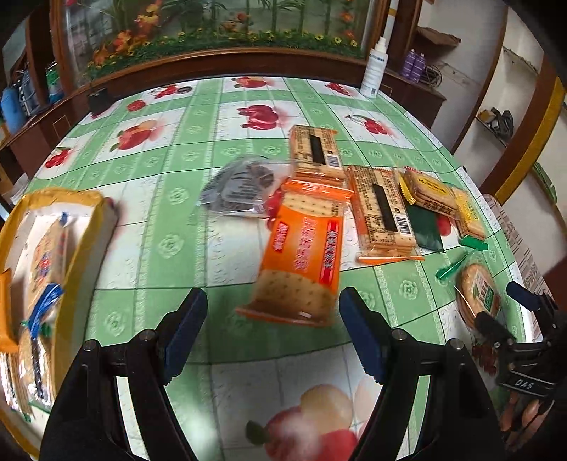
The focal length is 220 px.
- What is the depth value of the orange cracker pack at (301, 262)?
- 15.3 cm.
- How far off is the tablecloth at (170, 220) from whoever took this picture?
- 18.8 cm.
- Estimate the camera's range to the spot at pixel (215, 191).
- 17.4 cm.
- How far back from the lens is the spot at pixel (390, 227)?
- 17.7 cm.
